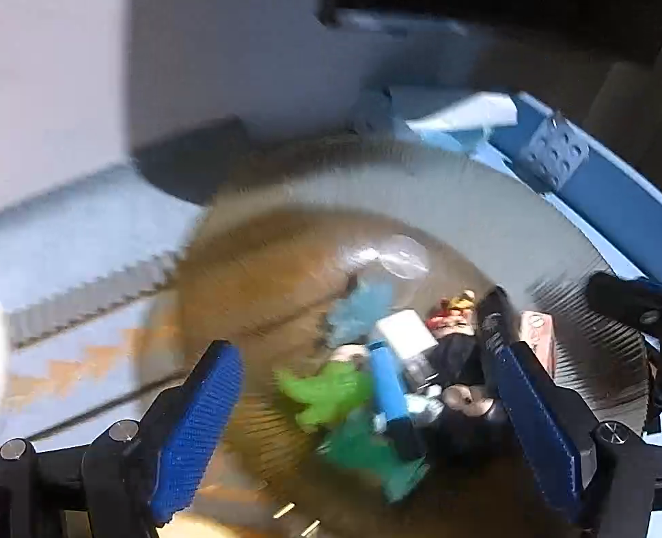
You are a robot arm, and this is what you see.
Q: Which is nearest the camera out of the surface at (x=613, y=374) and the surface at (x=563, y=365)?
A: the surface at (x=613, y=374)
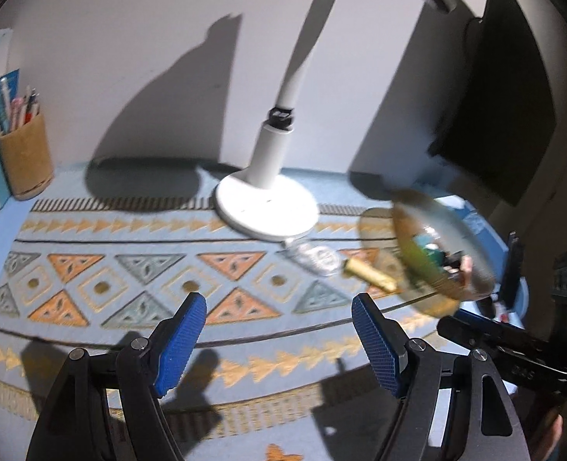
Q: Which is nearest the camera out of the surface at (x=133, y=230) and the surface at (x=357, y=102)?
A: the surface at (x=133, y=230)
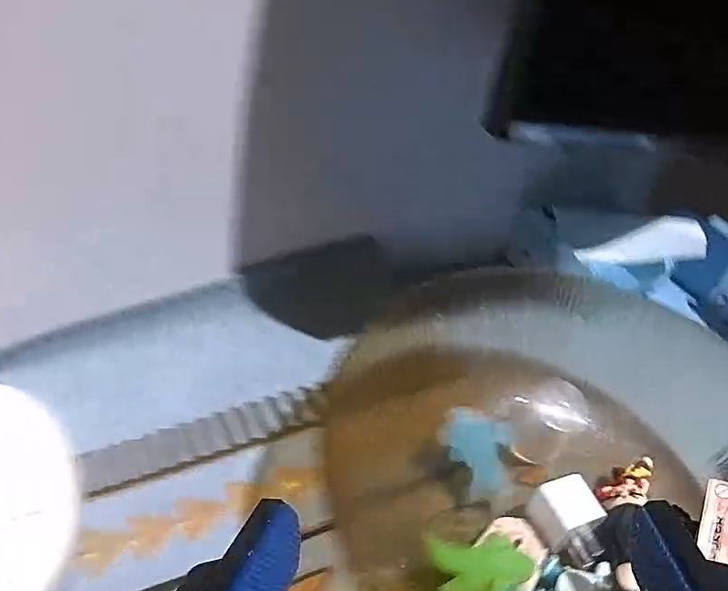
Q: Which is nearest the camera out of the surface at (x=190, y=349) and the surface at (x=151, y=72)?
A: the surface at (x=151, y=72)
